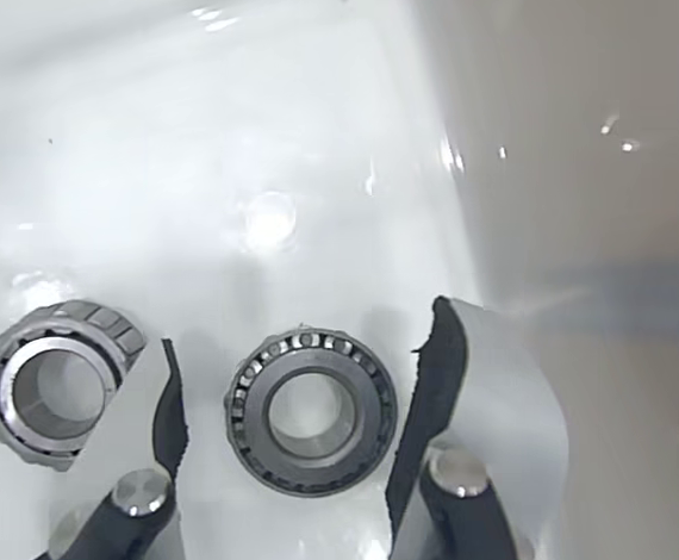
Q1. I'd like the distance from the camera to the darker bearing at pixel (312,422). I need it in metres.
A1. approximately 0.129 metres

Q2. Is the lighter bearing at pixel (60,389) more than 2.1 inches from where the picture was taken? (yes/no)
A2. yes

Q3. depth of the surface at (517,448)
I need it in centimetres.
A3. approximately 8.9 centimetres

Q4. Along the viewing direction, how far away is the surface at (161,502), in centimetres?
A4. approximately 7.9 centimetres

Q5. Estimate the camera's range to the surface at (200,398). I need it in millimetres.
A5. approximately 133 millimetres

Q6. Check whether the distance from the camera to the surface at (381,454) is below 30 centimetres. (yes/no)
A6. yes

